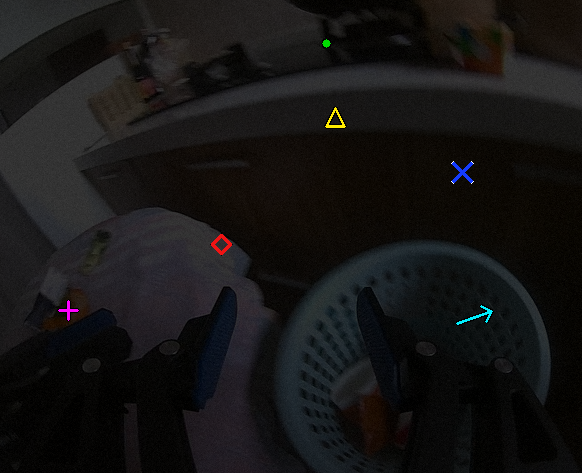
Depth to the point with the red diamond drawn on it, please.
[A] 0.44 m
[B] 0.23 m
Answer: A
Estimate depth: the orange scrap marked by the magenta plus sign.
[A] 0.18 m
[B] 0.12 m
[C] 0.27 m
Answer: C
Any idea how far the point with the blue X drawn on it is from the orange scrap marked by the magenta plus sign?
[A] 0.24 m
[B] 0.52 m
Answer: B
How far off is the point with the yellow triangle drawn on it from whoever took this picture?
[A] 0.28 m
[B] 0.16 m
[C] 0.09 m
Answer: A
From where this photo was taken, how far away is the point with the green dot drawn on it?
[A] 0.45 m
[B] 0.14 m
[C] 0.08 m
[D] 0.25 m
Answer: A
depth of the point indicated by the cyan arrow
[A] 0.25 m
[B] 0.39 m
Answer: A
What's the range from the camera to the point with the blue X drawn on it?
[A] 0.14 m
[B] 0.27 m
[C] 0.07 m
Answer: B
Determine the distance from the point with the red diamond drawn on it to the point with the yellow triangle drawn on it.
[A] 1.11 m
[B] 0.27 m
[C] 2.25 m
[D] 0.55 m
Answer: B
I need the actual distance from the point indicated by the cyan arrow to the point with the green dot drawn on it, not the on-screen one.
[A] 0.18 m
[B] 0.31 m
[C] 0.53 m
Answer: C
